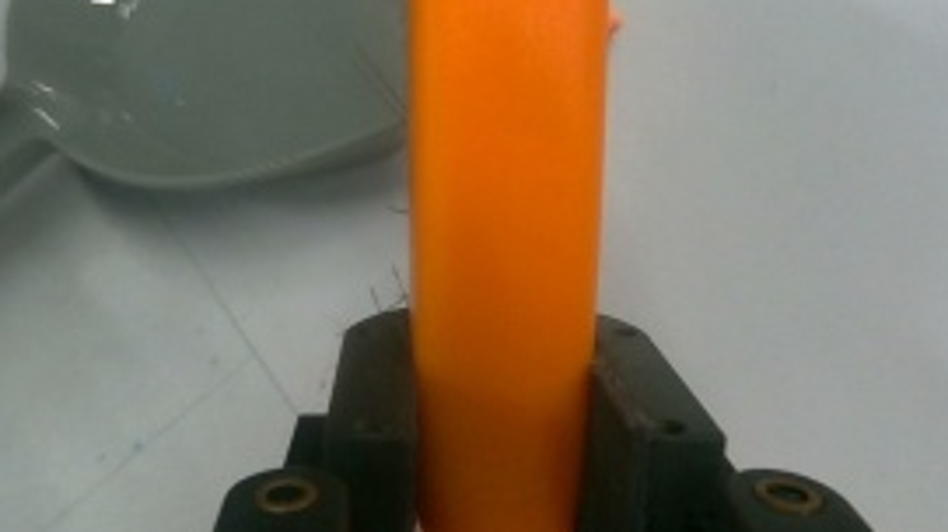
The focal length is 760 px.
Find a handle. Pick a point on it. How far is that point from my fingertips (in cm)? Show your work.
Where the fingertips would meet: at (482, 376), depth ≈ 11.2 cm
Handle: at (505, 264), depth ≈ 8.5 cm
Ahead = object depth - fingertip depth = 8.5 - 11.2 = -2.7 cm
Right of the fingertips ≈ 0.0 cm
Down from the fingertips ≈ -1.4 cm
Total distance = √(ahead² + right² + down²) = √((-2.7)² + 0.0² + (-1.4)²) = 3.0 cm
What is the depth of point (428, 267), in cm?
8.7
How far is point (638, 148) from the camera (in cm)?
20.1
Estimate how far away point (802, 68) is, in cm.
19.5
